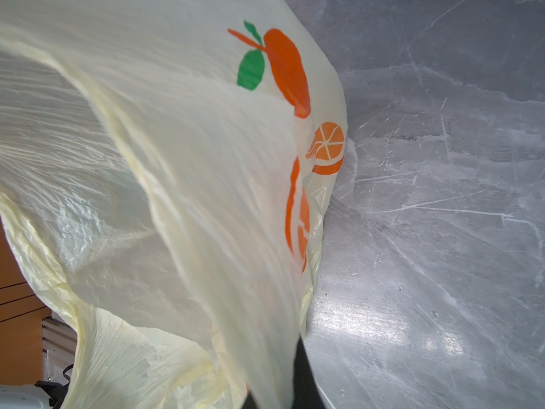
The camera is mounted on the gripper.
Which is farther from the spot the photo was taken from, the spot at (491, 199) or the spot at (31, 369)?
The spot at (31, 369).

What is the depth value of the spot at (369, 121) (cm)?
Roughly 28.0 centimeters.

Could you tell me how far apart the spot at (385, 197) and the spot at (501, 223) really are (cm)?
Roughly 11.4 centimeters.

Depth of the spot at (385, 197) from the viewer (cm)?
Roughly 27.5 centimeters.

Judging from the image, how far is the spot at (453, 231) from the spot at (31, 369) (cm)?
Roughly 98.2 centimeters.

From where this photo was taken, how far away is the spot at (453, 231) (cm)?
Roughly 24.6 centimeters.

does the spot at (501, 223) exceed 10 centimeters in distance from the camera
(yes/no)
Yes.

